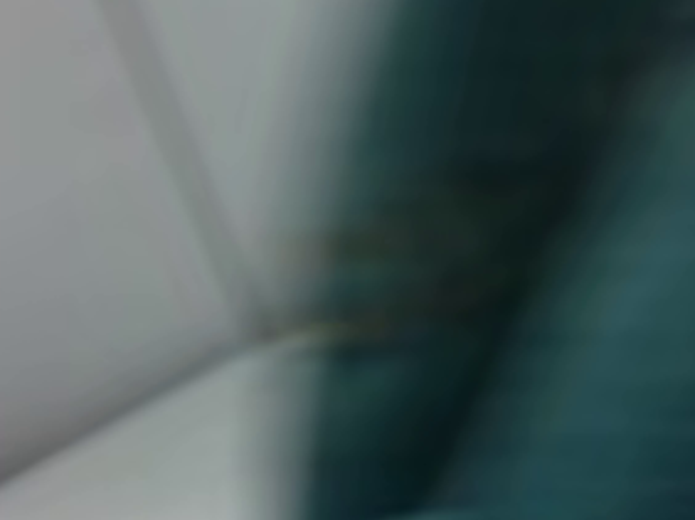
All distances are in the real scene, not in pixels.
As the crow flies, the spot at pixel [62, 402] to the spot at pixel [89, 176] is 10.5 centimeters.
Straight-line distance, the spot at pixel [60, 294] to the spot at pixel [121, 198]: 5.1 centimeters.
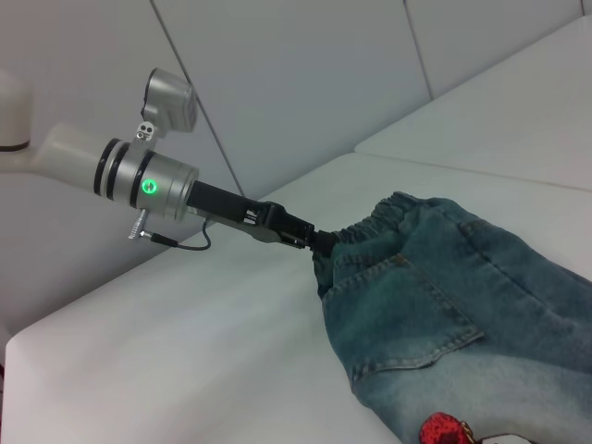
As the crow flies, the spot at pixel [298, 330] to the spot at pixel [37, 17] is 52.5 centimeters.
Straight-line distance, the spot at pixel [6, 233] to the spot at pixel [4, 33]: 27.0 centimeters.
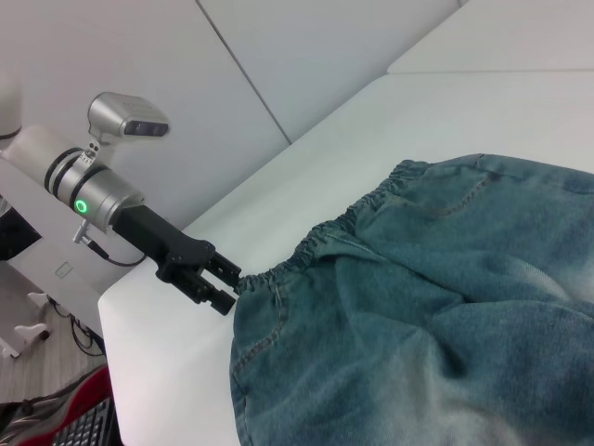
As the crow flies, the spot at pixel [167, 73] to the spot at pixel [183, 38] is 5.5 centimeters.
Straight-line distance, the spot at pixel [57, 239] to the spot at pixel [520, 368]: 73.9 centimeters.
